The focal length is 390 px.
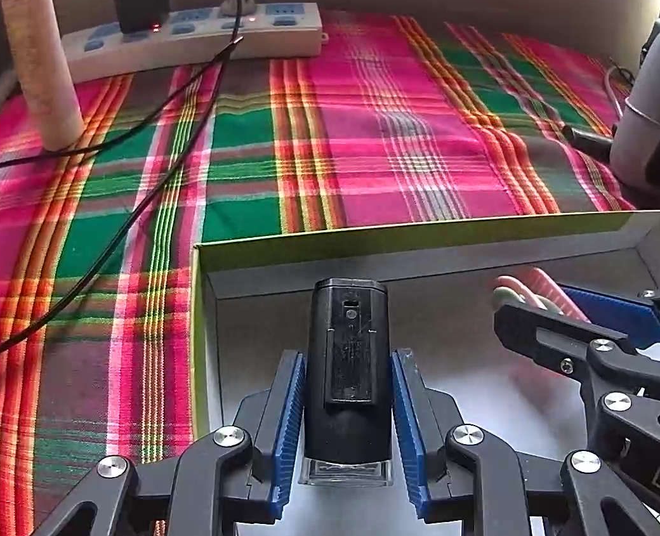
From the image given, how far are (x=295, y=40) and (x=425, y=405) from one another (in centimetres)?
27.6

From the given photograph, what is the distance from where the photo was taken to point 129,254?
0.16 metres

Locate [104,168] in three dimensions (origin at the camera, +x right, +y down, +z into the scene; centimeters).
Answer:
(-13.0, -5.6, 19.2)

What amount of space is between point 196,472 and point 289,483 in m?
0.02

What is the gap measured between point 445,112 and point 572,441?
0.707 feet

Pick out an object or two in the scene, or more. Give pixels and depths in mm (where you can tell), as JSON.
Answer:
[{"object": "white tray", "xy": [657, 236], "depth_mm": 165}, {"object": "black cable", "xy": [47, 313]}, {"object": "power strip", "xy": [194, 40], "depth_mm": 250}, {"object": "pale tube", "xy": [35, 40]}]

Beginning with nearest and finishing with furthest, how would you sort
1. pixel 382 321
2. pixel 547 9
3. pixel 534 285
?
pixel 382 321 → pixel 534 285 → pixel 547 9

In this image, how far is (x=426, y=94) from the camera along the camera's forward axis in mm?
257

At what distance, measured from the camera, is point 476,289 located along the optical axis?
161 mm

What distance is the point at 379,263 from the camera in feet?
0.48

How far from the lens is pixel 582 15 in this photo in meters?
0.40

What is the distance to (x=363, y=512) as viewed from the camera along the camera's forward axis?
0.11m

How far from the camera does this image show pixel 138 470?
2.78 inches

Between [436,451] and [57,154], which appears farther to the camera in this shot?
[57,154]

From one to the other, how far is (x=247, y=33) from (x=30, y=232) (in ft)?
0.68

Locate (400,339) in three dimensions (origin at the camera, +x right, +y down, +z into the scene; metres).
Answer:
(0.027, 0.027, 0.146)

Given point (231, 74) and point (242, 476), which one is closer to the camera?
point (242, 476)

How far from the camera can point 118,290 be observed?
151mm
